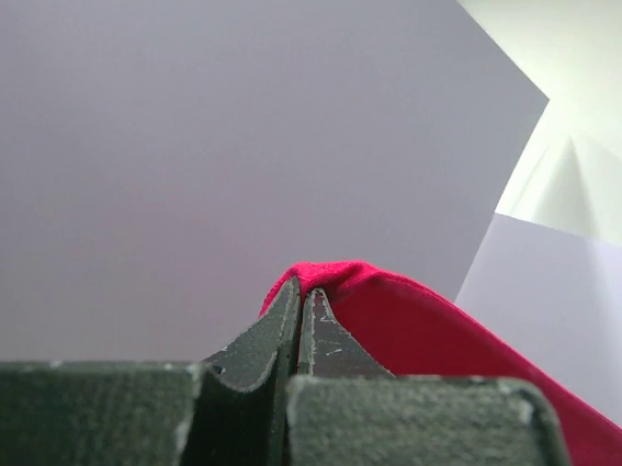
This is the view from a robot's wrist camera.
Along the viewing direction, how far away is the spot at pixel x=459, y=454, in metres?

About 0.029 metres

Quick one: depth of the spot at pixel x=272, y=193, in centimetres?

About 74.0 centimetres

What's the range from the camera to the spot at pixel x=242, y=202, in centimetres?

About 71.9 centimetres

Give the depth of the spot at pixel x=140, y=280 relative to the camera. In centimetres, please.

About 67.4 centimetres

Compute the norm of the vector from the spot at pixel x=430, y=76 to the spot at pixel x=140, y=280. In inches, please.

About 25.4 inches

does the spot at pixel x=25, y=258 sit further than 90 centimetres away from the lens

No

